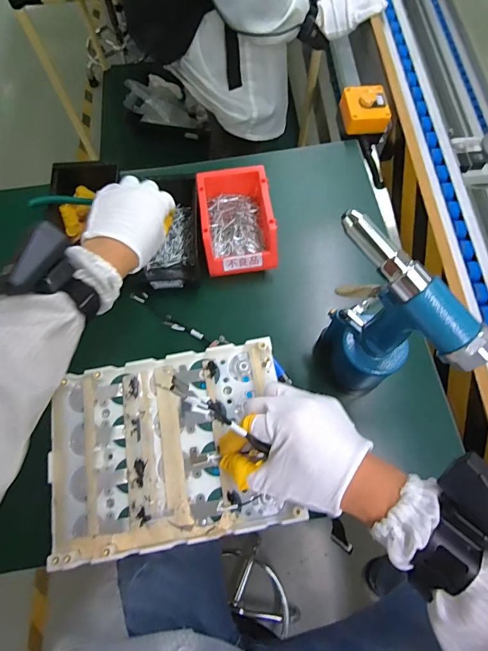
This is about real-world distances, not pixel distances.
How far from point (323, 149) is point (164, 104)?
1.085 meters

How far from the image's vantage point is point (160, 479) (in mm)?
357

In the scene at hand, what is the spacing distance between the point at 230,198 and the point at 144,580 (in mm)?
574

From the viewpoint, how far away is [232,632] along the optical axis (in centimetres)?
47.9

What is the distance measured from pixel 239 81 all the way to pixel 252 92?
38mm

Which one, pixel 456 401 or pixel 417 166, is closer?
pixel 456 401

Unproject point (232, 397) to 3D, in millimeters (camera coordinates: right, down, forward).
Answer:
(-12, 75, 389)

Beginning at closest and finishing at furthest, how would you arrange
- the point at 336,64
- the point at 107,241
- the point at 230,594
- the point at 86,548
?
the point at 86,548 → the point at 107,241 → the point at 230,594 → the point at 336,64

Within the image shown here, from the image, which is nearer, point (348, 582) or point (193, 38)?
point (193, 38)

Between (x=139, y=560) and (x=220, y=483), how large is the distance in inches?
10.73

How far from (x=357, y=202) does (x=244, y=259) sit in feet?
1.015

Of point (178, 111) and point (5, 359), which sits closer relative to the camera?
point (5, 359)

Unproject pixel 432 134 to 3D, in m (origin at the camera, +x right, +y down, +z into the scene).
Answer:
(0.360, -0.365, 0.711)

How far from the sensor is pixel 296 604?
1124mm

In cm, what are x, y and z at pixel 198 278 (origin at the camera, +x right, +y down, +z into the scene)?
(-7.0, -7.2, 57.3)

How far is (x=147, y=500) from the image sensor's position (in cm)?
35.1

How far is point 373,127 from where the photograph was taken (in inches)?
27.39

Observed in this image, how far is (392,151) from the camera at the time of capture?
72.6 cm

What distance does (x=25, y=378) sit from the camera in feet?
0.962

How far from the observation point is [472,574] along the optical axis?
0.858 feet

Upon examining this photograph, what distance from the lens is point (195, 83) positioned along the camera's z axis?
33.82 inches

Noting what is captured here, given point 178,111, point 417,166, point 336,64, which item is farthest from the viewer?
point 178,111

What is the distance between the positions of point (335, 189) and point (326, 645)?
2.330 ft
